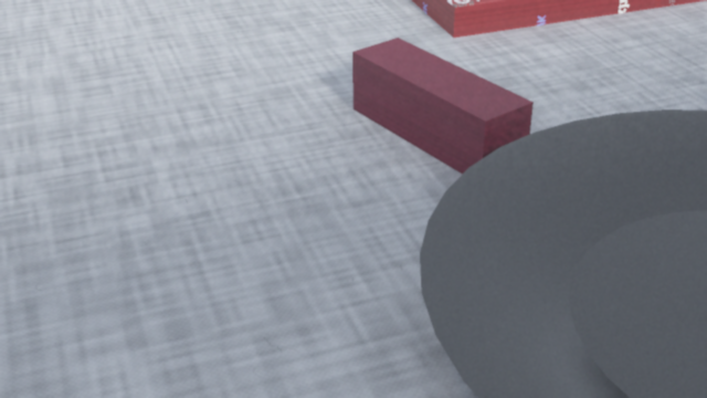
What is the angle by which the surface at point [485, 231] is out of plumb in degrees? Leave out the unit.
71
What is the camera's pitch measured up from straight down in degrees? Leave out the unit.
58
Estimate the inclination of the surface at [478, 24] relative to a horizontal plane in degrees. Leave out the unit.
90
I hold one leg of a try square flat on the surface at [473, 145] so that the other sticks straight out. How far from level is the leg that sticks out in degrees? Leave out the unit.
0
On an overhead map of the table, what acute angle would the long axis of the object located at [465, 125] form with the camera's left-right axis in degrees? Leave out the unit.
53
